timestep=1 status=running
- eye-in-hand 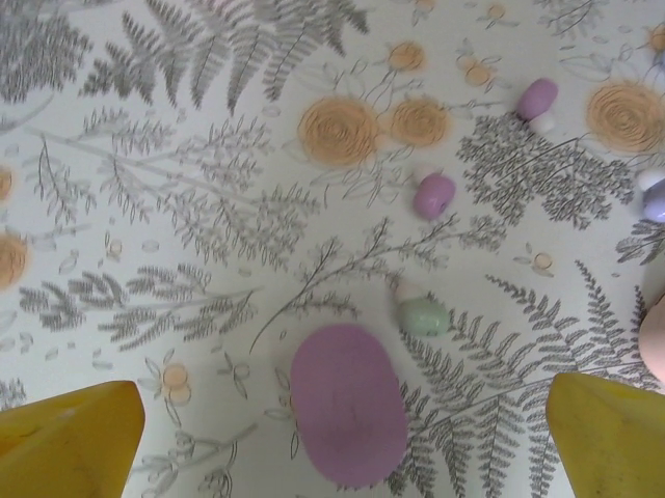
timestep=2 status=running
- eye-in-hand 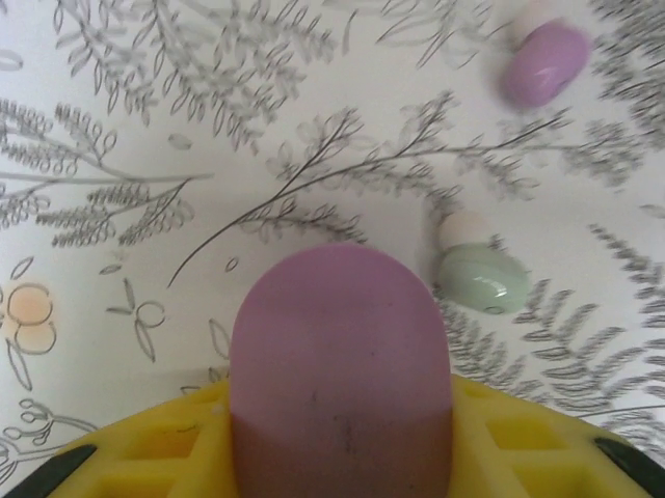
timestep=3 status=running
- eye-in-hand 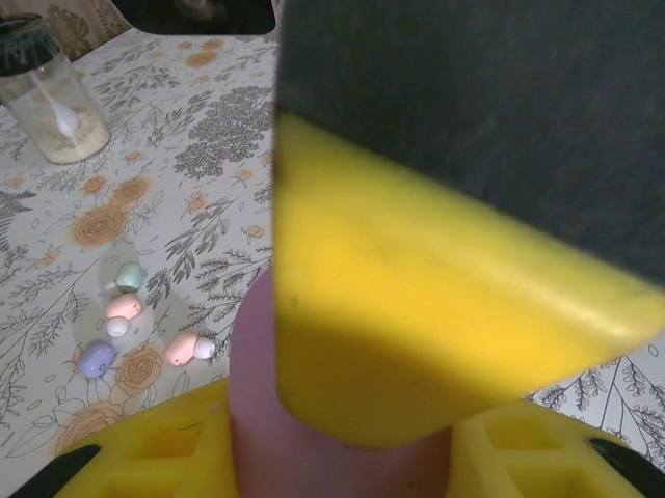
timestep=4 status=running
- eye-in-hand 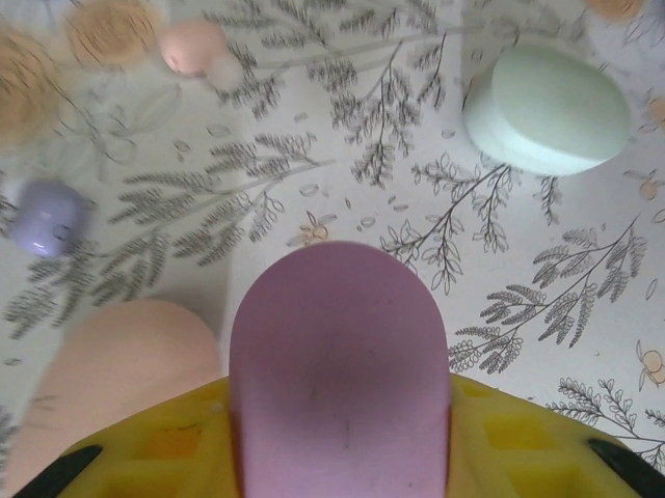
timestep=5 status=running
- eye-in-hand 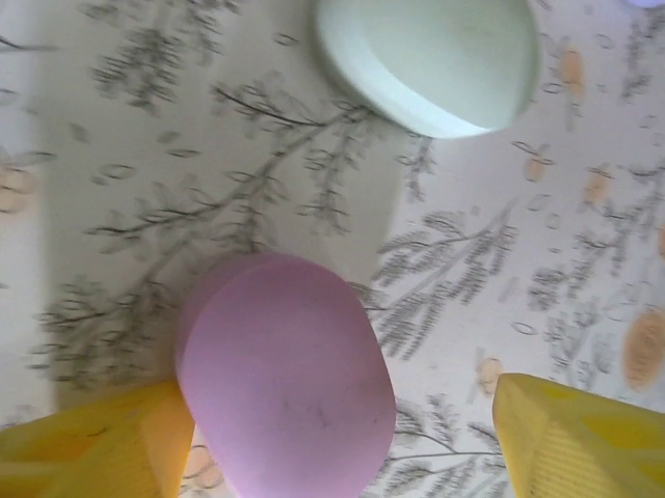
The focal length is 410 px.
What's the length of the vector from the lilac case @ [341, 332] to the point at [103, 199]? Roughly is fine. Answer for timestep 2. 72mm.
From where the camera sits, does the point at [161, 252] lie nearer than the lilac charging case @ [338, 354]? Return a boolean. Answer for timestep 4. False
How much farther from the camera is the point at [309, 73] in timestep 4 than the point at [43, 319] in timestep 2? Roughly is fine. 50mm.
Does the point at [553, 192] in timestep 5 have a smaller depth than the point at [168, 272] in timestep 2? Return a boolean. False
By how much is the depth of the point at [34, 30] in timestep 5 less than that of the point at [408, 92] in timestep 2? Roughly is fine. 31mm.
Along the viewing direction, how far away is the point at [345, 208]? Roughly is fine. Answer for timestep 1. 195mm.
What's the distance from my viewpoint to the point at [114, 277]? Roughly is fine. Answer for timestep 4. 124mm.
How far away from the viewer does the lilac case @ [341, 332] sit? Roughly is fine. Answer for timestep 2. 72mm.
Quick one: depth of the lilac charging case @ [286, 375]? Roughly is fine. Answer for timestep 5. 73mm.
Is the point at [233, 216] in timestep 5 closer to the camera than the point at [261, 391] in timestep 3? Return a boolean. False
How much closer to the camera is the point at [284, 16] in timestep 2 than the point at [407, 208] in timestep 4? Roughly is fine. 44mm.
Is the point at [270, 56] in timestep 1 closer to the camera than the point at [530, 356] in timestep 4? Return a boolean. False
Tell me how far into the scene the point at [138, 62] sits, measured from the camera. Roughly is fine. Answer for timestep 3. 510mm.
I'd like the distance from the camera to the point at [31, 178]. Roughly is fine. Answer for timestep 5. 78mm.
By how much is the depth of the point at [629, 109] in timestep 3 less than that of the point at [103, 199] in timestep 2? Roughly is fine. 70mm.
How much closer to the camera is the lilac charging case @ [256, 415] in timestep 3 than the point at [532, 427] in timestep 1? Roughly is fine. 101mm.
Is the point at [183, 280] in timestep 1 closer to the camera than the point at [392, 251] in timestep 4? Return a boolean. False
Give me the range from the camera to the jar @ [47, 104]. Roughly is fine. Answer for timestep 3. 341mm.
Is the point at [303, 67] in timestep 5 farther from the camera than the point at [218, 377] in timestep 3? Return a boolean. False
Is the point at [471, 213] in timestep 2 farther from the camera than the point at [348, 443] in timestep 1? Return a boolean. False
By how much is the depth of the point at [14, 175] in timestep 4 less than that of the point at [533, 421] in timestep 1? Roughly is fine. 49mm.
